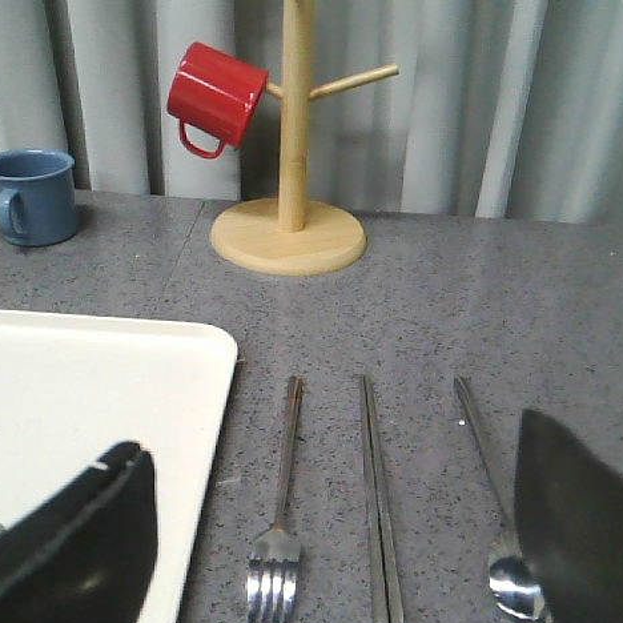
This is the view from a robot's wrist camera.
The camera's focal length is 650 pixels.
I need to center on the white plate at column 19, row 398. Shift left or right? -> left
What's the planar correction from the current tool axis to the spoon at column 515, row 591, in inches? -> 3.5 inches right, 6.9 inches down
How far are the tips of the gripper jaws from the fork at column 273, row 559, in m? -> 0.237 metres
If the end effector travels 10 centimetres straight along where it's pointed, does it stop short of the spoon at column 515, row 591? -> yes
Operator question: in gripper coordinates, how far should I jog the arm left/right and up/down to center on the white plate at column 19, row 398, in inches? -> 7.9 inches left, 5.2 inches down
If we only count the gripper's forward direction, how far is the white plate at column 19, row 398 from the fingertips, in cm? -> 27.0 centimetres
